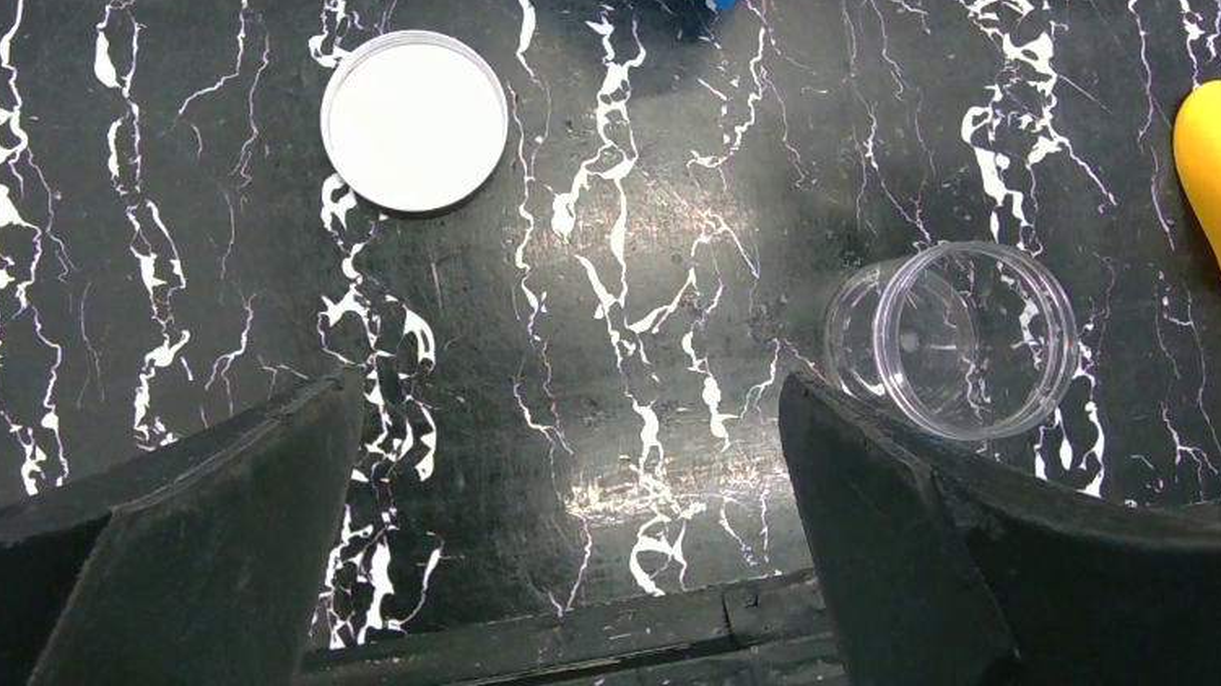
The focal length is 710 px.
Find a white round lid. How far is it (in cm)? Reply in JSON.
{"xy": [417, 116], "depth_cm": 33.0}
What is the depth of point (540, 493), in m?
0.328
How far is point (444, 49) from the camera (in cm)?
33.2
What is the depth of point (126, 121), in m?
0.324
